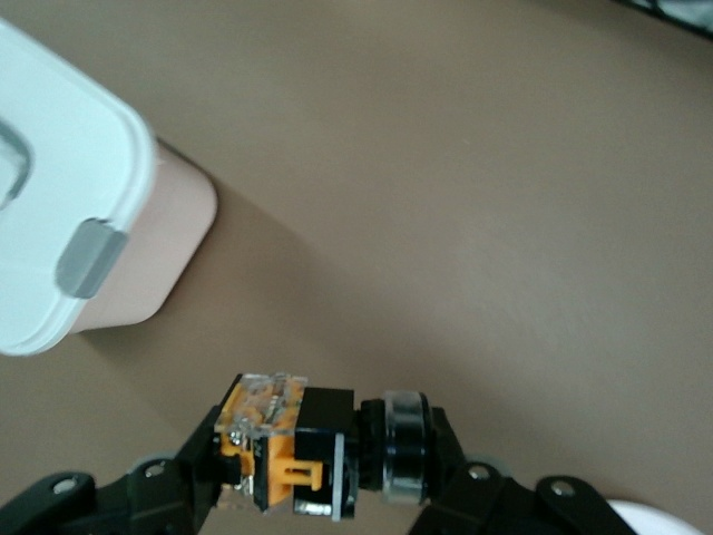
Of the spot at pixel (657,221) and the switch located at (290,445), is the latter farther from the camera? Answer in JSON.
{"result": false}
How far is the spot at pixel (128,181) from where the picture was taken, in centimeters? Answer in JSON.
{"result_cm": 34.5}
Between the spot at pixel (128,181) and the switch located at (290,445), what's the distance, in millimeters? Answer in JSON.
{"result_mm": 302}
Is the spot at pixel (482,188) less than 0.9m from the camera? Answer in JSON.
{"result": true}
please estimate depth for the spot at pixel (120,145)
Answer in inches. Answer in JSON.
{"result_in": 13.7}
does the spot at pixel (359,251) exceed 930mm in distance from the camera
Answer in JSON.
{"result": false}
